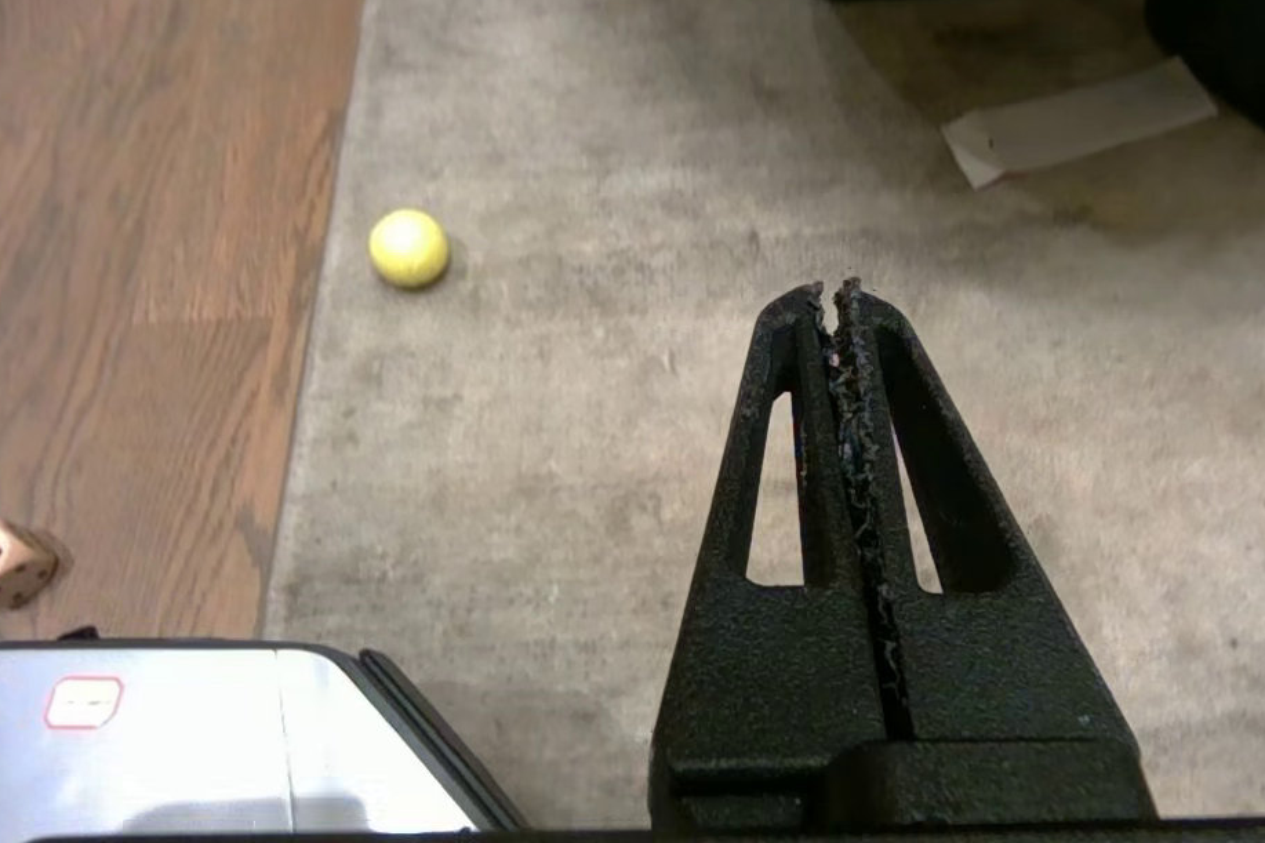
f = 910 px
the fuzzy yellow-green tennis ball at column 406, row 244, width Approx. 6.4 cm
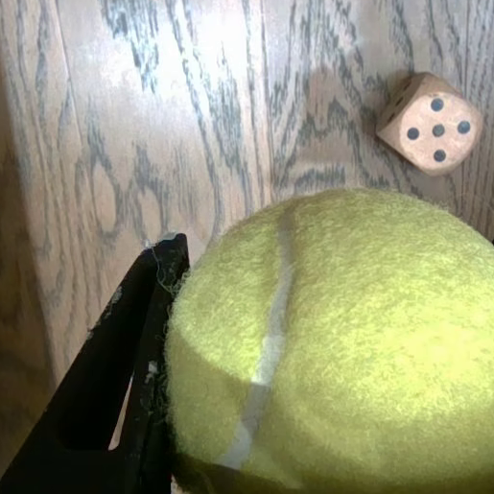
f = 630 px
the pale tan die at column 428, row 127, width Approx. 5.6 cm
